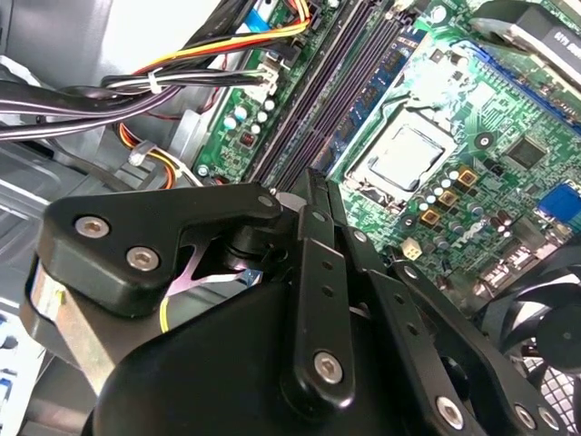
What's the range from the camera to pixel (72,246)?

Roughly 2.7 inches from the viewpoint.

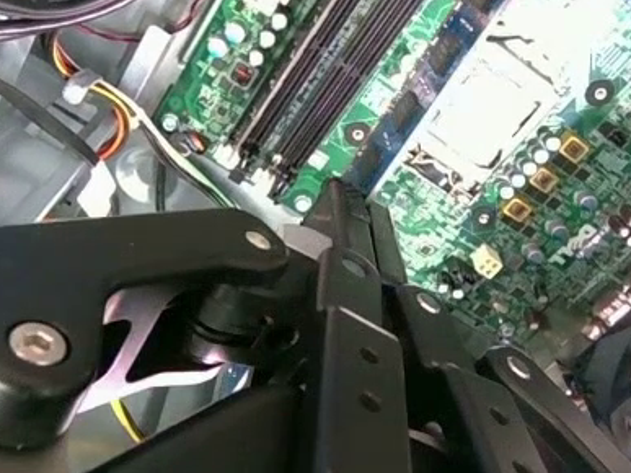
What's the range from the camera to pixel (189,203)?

Roughly 12.9 inches from the viewpoint.

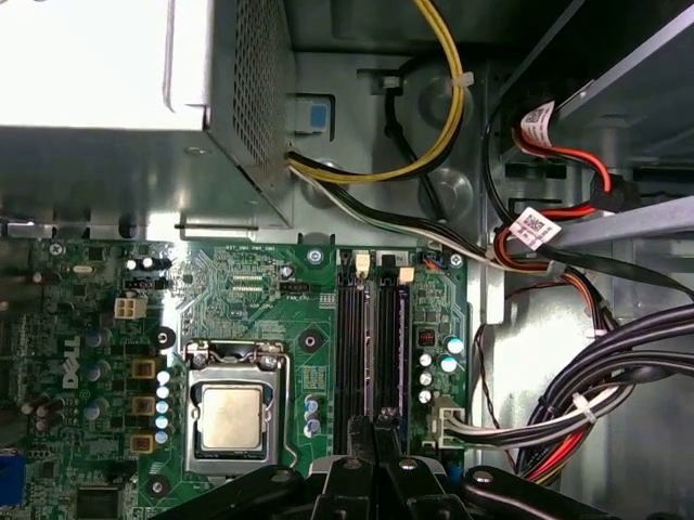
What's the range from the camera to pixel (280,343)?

Roughly 8.6 inches from the viewpoint.

